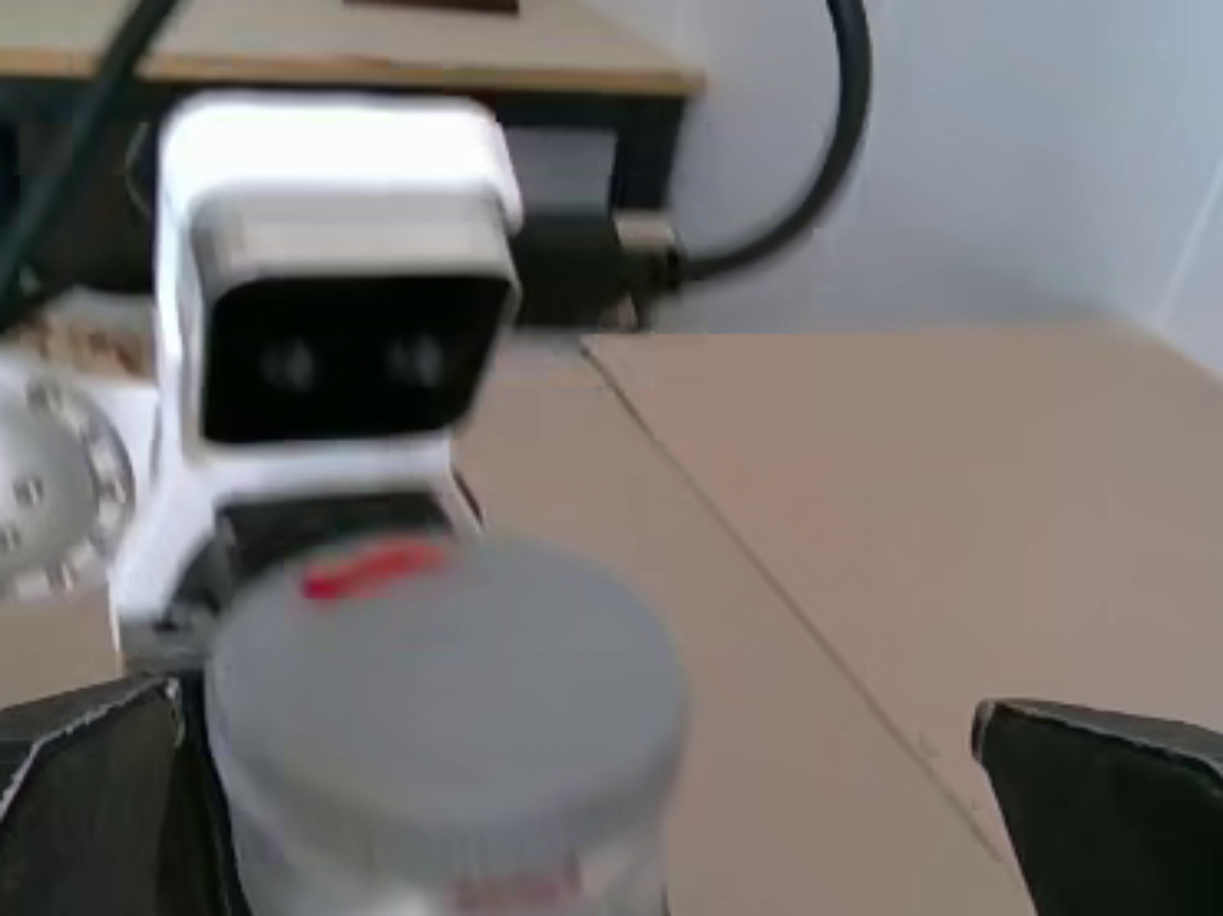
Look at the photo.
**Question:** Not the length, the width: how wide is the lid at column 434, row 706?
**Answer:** 4.7 centimetres

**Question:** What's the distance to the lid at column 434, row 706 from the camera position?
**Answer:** 12.7 centimetres

